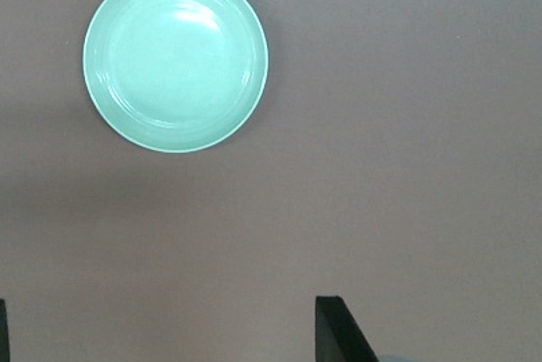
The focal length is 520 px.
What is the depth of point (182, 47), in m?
0.577
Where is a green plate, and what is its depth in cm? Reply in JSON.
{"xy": [175, 47], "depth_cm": 57.8}
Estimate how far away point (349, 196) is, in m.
0.606
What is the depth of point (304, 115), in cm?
59.1
